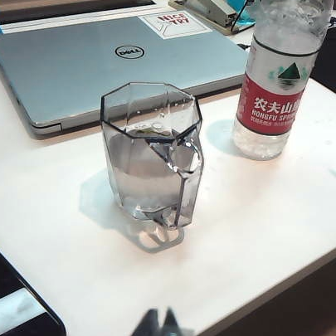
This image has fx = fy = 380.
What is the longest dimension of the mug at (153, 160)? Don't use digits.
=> thirteen centimetres
